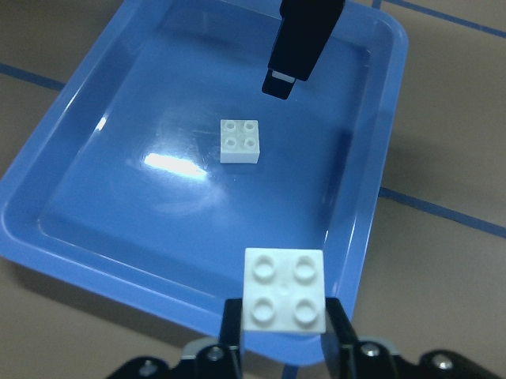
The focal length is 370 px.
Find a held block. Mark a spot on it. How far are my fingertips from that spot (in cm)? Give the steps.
Where the fingertips would meet: pixel (281, 321), depth: about 16.0 cm
Held block: pixel (285, 299), depth: about 14.1 cm
Ahead = object depth - fingertip depth = 14.1 - 16.0 = -1.9 cm
Right of the fingertips: about 0.0 cm
Down from the fingertips: about -1.5 cm
Distance = sqrt(ahead^2 + right^2 + down^2) = sqrt((-1.9)^2 + 0.0^2 + (-1.5)^2) = 2.4 cm
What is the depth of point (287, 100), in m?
0.35
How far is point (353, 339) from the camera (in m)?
0.12
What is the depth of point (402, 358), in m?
0.11
